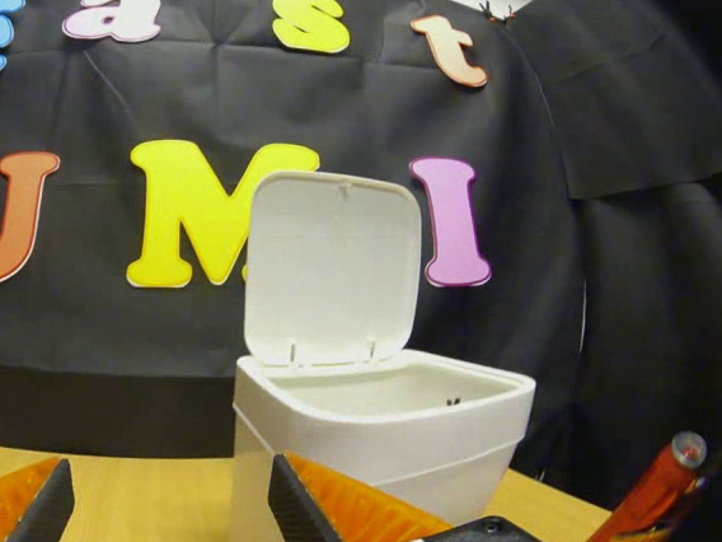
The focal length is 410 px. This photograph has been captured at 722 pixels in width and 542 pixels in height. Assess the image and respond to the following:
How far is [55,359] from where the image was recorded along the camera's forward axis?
479 millimetres

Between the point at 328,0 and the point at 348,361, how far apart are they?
1.01m

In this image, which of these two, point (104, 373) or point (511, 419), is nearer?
point (511, 419)

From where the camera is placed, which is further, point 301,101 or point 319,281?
point 301,101

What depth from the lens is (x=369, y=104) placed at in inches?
33.38

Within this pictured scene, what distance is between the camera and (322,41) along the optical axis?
826mm

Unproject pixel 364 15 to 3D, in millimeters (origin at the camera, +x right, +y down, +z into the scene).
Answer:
(105, -765, 917)

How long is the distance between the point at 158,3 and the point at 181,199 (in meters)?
0.58

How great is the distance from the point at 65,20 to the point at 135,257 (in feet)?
2.19

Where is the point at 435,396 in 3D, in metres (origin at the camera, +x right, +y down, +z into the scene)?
(0.077, 0.124, 0.358)

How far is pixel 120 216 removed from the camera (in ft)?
1.89

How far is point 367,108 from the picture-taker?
33.26 inches

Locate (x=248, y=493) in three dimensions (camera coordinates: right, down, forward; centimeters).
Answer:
(-7.0, 19.6, 26.7)

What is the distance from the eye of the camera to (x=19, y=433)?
1.398ft

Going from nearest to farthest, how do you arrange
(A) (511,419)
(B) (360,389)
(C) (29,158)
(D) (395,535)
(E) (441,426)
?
1. (D) (395,535)
2. (E) (441,426)
3. (A) (511,419)
4. (B) (360,389)
5. (C) (29,158)

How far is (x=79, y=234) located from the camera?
53.7 cm

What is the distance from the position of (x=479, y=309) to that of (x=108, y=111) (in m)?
0.86

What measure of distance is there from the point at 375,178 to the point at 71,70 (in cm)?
66.2

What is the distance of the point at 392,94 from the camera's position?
2.864ft

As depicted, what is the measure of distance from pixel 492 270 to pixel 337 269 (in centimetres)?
57.0

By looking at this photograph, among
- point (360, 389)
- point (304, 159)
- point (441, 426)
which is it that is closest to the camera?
point (441, 426)

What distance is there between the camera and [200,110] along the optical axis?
2.224 feet

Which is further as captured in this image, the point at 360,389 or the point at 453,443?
the point at 360,389
